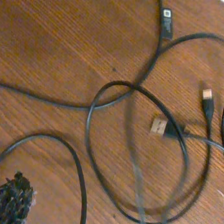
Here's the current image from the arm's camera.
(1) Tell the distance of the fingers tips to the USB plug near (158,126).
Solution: ~4.5in
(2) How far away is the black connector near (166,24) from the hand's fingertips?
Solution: ~7.3in
